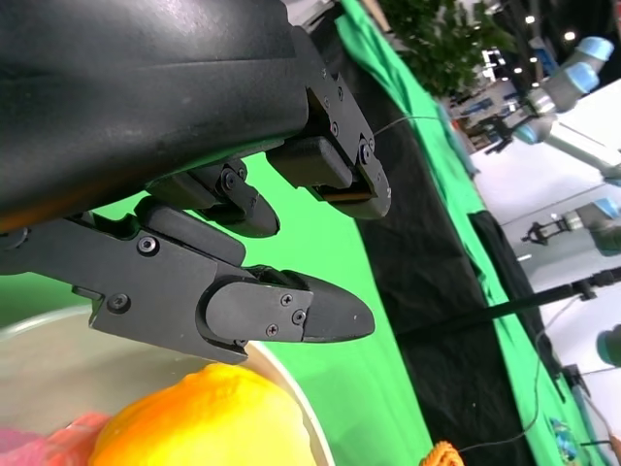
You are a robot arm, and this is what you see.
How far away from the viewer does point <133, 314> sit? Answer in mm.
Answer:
81 millimeters.
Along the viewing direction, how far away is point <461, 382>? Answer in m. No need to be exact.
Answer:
0.76 meters.
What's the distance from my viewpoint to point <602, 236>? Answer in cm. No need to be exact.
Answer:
113 centimeters.
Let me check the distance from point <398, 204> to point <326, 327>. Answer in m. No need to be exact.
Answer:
0.76 meters.
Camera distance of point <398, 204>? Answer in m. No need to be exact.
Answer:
0.85 meters.
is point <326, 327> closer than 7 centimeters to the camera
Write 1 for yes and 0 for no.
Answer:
0
